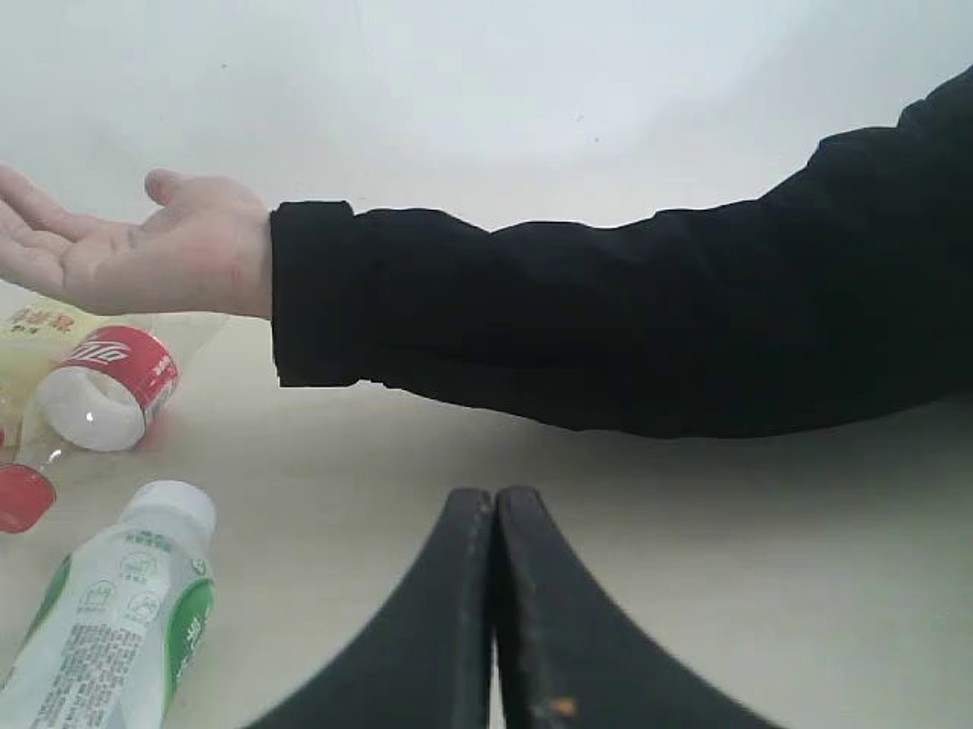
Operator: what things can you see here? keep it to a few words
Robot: an arm, some bottles, gripper tips
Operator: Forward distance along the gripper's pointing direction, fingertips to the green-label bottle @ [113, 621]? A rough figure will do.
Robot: 11cm
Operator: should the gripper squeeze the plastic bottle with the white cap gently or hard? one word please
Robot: gently
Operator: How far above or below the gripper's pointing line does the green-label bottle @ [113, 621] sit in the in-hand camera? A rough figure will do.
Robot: down 11cm
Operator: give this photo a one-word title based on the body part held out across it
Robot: arm
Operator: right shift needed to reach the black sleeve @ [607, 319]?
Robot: yes
